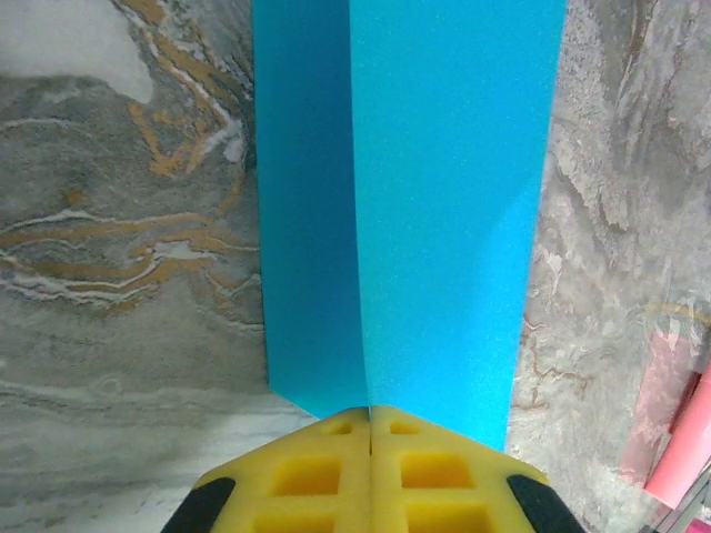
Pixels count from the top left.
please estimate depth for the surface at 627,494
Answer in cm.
32.0 centimeters.
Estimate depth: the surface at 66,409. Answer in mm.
75 millimeters.
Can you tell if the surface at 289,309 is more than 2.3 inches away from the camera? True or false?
True.
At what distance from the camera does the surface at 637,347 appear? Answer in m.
0.260 meters.
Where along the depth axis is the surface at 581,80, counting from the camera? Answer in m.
0.156 meters.
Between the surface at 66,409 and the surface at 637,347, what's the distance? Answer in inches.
11.3 inches.
